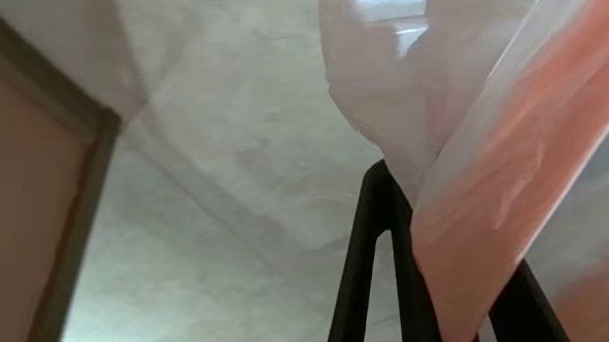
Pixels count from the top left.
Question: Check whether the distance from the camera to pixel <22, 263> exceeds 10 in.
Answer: yes

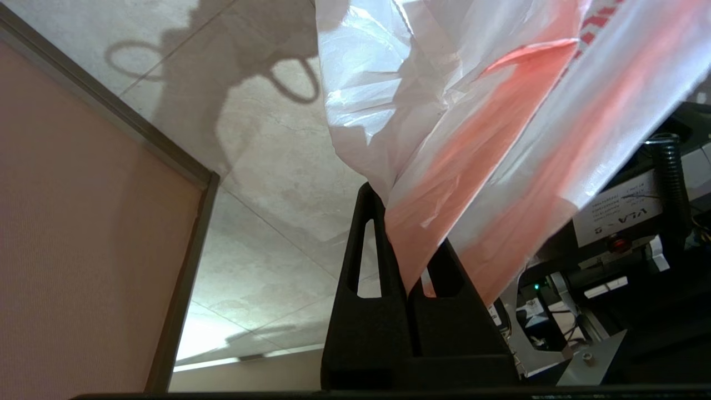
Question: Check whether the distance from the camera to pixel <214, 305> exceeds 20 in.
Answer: yes

